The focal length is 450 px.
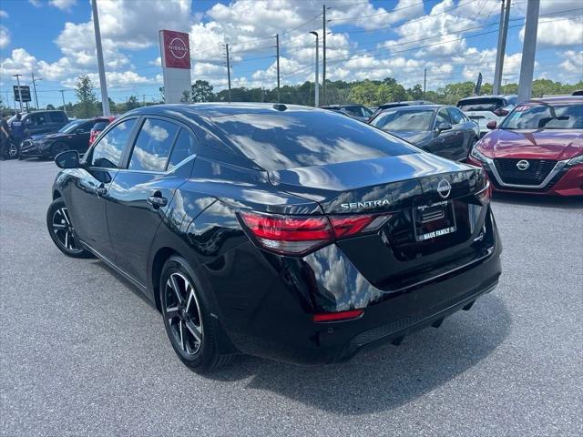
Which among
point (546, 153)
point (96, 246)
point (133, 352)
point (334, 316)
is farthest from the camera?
point (546, 153)

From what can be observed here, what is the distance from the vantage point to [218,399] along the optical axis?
2.57 metres

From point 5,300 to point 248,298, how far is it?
296 centimetres

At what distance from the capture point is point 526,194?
7.41m

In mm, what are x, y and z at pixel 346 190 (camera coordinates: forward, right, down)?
(2236, 273, -138)

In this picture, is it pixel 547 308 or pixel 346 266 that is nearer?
pixel 346 266

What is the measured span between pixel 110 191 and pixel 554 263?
13.8 feet

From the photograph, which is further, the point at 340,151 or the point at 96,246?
the point at 96,246

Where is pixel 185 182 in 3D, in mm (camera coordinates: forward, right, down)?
(2801, -658, -223)

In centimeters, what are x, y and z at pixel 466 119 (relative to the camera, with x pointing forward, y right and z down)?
(1140, 443, -249)

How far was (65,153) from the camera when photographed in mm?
4516

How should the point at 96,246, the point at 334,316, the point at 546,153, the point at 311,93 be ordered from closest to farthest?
1. the point at 334,316
2. the point at 96,246
3. the point at 546,153
4. the point at 311,93

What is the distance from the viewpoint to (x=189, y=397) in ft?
8.52

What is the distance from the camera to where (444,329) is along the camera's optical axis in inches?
128

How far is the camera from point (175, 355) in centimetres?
305

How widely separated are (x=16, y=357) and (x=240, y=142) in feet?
6.98

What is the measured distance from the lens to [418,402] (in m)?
2.48

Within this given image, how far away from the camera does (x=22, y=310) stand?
384cm

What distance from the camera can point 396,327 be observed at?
2324 mm

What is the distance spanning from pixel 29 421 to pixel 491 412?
8.07 ft

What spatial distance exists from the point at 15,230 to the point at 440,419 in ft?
21.5

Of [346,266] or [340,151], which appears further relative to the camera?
[340,151]

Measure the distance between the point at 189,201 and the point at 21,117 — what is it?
76.5 feet
